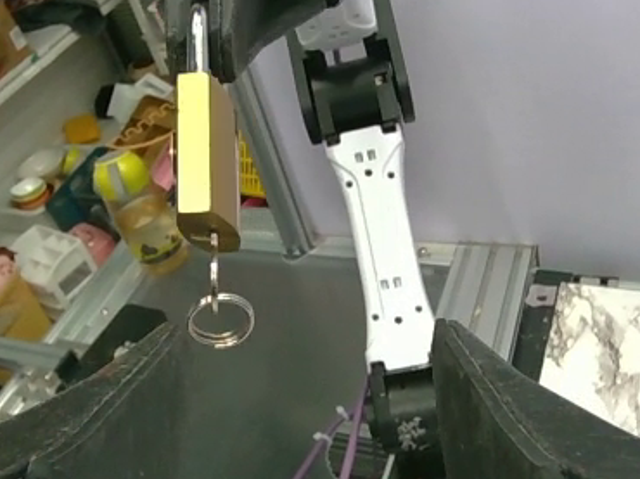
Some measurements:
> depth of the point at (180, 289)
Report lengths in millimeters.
899 millimeters
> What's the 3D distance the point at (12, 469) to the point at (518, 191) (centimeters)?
72.5 centimeters
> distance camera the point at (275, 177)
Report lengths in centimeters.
83.4 centimeters
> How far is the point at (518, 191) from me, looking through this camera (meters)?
0.748 meters
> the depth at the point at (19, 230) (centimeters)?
234.9 centimeters
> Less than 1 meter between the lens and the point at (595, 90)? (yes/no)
yes
